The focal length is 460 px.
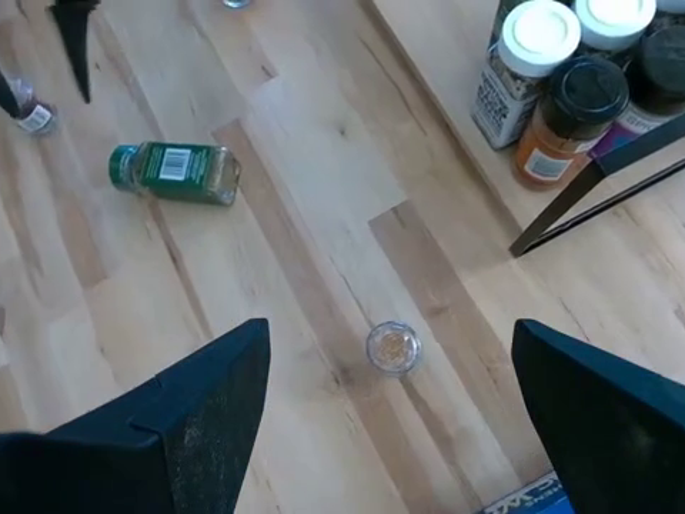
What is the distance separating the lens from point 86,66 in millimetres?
356

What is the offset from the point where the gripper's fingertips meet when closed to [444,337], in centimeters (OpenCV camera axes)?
(7.3, 4.8, 27.4)

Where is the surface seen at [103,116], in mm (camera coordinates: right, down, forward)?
(-248, -146, 481)

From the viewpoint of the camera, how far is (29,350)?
0.430 metres

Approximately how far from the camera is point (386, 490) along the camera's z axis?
1.183 feet

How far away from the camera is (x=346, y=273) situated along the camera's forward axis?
0.407 m

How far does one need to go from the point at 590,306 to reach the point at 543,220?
12.0 cm

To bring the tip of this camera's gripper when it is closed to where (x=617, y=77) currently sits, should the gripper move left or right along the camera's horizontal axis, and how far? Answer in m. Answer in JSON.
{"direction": "right", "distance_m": 0.144}

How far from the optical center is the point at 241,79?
0.469m

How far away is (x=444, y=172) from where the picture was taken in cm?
41.7

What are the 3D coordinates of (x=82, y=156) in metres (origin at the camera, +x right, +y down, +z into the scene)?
(-0.265, -0.103, 0.473)

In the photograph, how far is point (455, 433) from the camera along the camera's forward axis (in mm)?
364

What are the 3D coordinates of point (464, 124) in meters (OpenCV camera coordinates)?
(0.101, -0.109, 0.378)

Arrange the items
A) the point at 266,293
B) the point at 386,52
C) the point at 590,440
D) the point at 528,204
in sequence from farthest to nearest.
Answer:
1. the point at 386,52
2. the point at 266,293
3. the point at 528,204
4. the point at 590,440

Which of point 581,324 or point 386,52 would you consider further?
point 386,52

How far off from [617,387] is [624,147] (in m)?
0.187

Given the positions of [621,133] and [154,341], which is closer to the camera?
[621,133]

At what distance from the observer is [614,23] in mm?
264

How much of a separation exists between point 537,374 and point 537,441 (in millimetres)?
309

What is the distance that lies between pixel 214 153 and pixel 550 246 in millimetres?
300

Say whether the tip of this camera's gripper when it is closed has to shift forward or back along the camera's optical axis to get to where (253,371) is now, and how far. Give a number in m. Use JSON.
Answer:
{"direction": "back", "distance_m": 0.017}

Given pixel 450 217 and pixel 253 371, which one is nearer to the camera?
pixel 253 371

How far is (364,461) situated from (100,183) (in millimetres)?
364

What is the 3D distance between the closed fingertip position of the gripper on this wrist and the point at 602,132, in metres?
0.234

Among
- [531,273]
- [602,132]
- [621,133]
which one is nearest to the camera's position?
[602,132]

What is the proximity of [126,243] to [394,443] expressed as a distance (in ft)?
1.002

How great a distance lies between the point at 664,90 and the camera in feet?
0.820
